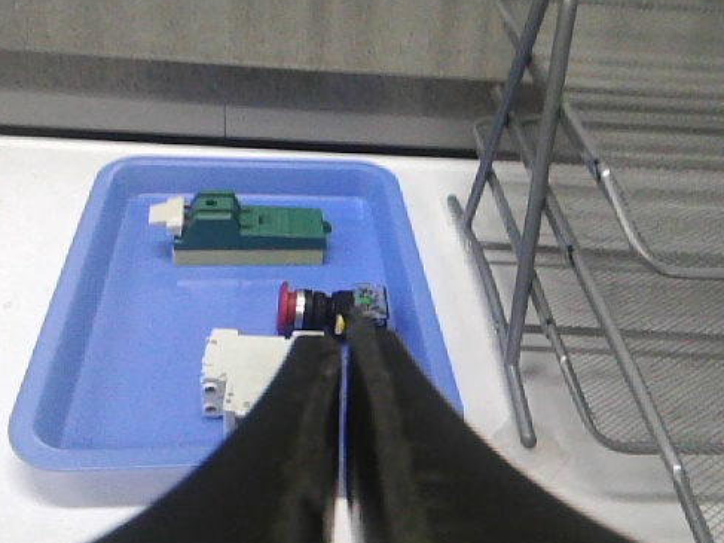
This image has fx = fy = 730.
The surface at (431, 195) is at a depth of 27.0 inches.
The depth of the surface at (333, 203) is 25.8 inches.
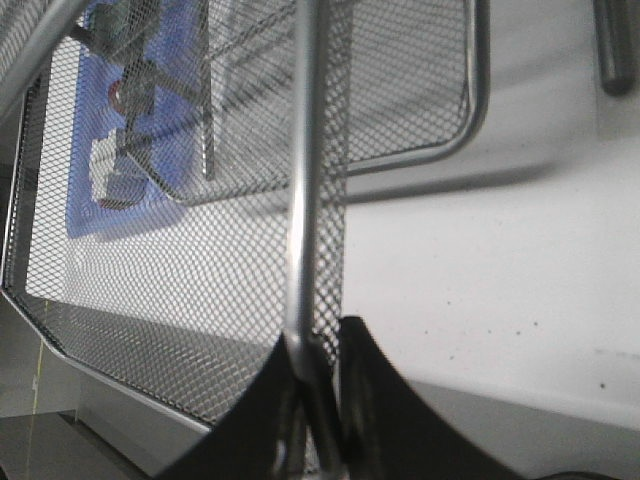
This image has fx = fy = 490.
The surface at (516, 130) is at a depth of 7.7 inches.
The depth of the surface at (606, 314) is 6.6 inches.
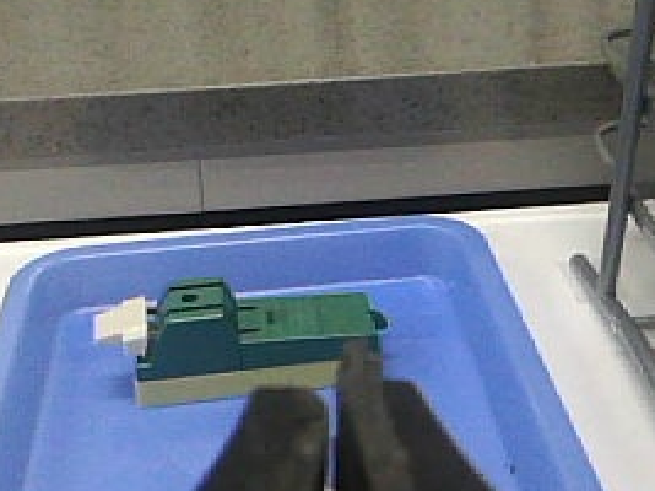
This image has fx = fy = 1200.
The surface at (383, 195) is at a depth of 30.0 inches.
The depth of the surface at (23, 472) is 21.4 inches.
